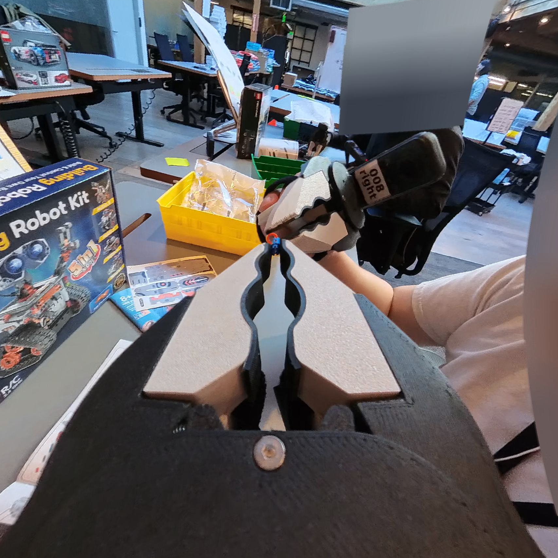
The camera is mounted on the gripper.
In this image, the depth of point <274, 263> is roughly 651 mm.
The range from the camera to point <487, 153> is 1138 mm.
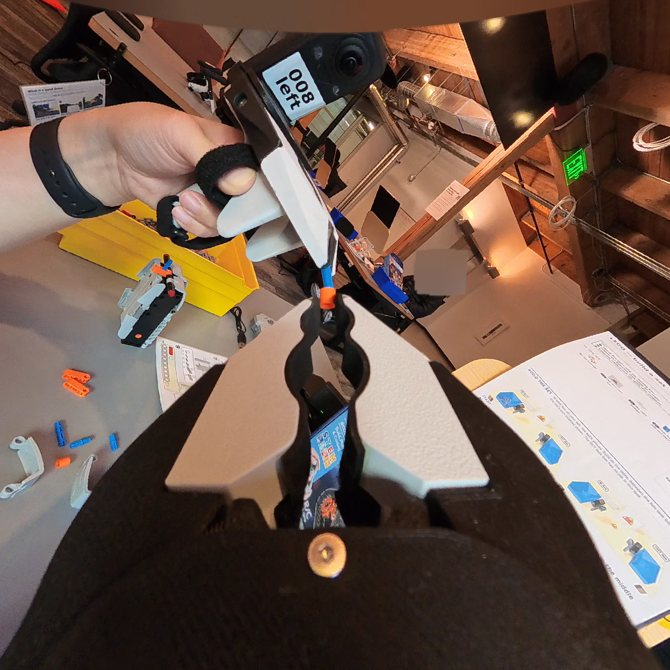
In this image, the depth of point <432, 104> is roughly 4666 mm.
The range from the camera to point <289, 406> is 81 mm.
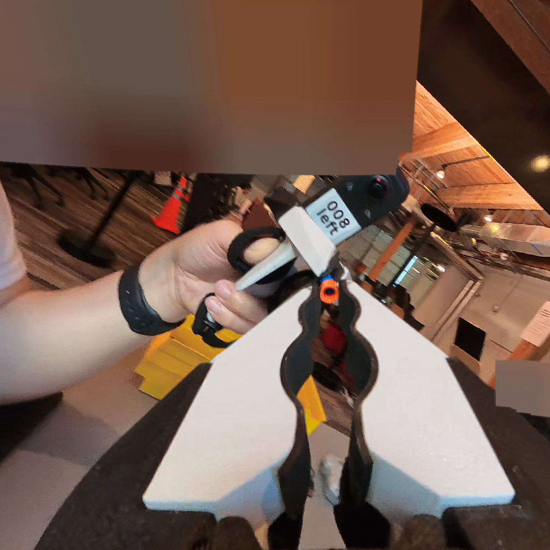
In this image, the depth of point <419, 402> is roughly 76 mm.
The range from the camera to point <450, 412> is 72 mm.
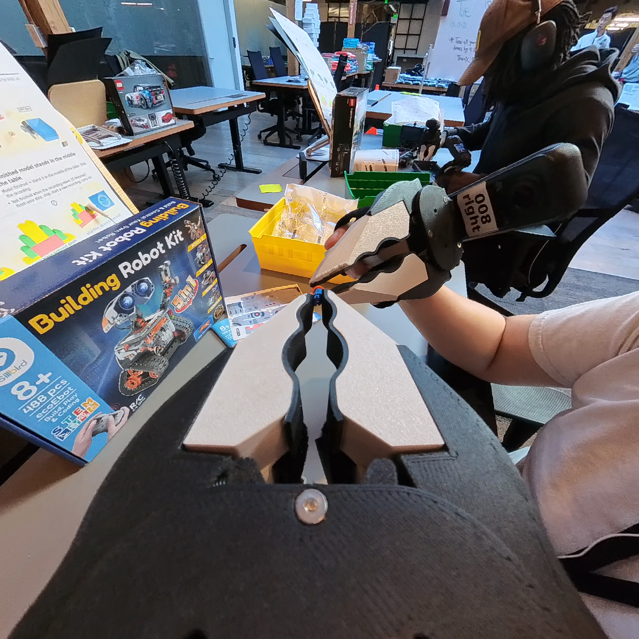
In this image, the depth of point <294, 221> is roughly 658 mm.
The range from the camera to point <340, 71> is 3684 mm.
